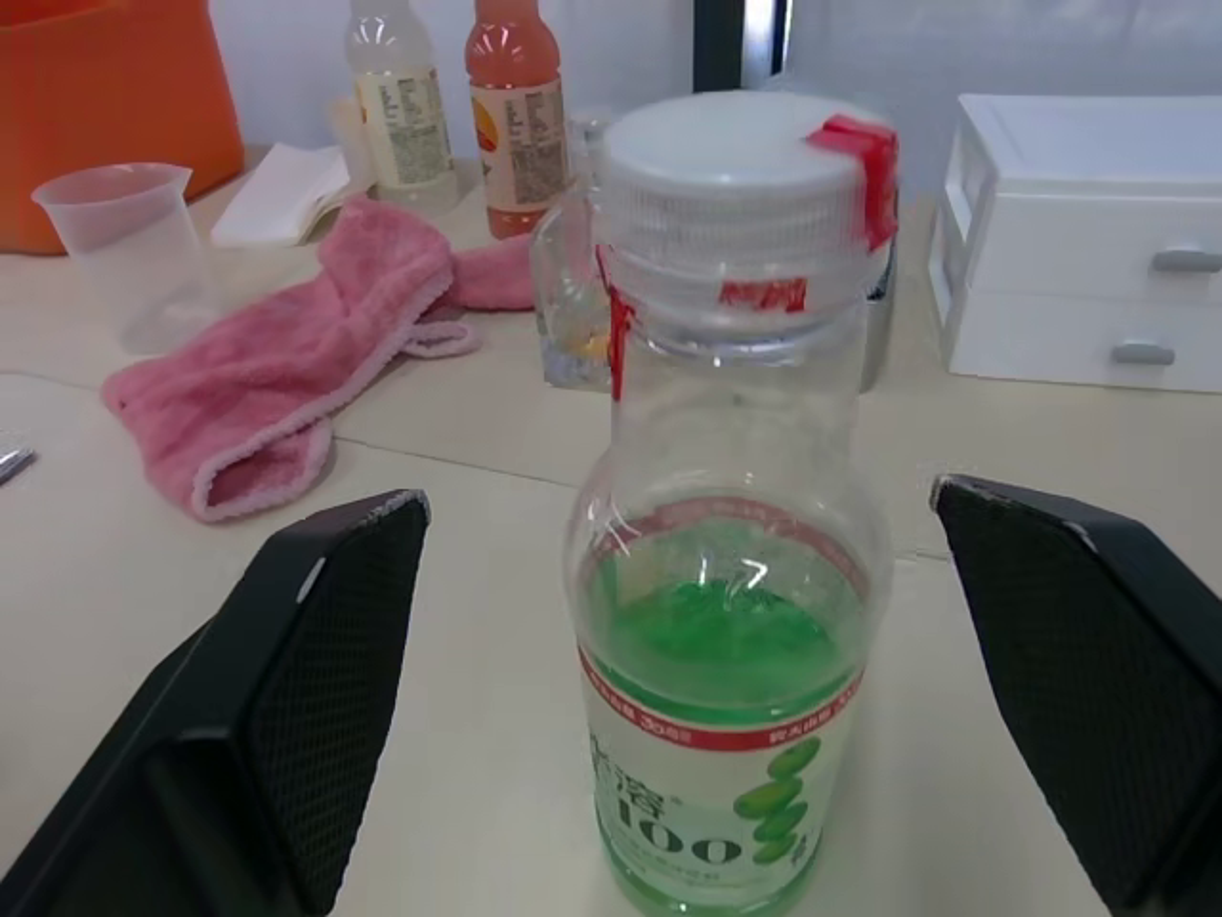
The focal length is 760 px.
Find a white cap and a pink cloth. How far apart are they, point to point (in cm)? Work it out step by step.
White cap: pixel (718, 191), depth ~ 7.6 cm
Pink cloth: pixel (226, 421), depth ~ 35.8 cm
Difference in the image plane ~ 19.8 cm
Depth difference = 35.8 - 7.6 = 28.2 cm
Straight-line distance = sqrt(difference in the image plane**2 + depth difference**2) = sqrt(19.8**2 + 28.2**2) = 34.5 cm
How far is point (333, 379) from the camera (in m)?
0.391
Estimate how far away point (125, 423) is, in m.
0.364
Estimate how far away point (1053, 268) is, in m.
0.341
